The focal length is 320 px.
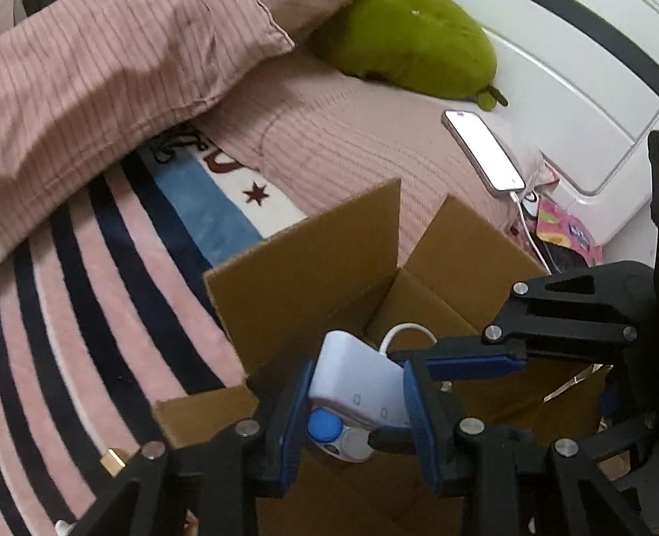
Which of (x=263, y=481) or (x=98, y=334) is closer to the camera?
(x=263, y=481)

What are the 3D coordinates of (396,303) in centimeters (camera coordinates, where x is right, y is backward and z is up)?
(5.2, -24.3, -2.7)

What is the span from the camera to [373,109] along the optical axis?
0.422m

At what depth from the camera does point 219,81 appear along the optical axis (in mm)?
331

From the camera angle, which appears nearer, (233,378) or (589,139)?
(233,378)

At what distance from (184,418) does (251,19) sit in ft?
1.259

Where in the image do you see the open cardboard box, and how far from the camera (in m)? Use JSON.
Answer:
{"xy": [308, 264], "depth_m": 0.161}

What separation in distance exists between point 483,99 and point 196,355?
1.824ft

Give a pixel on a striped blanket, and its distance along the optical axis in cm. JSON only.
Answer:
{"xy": [98, 306], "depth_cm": 26.5}

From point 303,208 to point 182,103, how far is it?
0.689 ft

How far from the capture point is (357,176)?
0.344 m

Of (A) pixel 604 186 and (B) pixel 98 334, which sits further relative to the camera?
(A) pixel 604 186

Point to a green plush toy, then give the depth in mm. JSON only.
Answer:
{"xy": [413, 48], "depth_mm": 400}

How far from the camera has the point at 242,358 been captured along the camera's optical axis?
15.5 centimetres

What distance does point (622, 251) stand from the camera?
0.481 meters

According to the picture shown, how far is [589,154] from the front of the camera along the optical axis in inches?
16.35

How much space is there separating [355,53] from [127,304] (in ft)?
1.584

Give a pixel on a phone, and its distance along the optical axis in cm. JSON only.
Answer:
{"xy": [484, 150], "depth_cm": 36.9}

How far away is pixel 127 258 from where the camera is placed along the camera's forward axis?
0.305 meters

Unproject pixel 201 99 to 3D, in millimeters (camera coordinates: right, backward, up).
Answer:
(-165, -344, 211)

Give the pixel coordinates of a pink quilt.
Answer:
(113, 63)

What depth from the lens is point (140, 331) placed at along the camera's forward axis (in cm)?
26.3
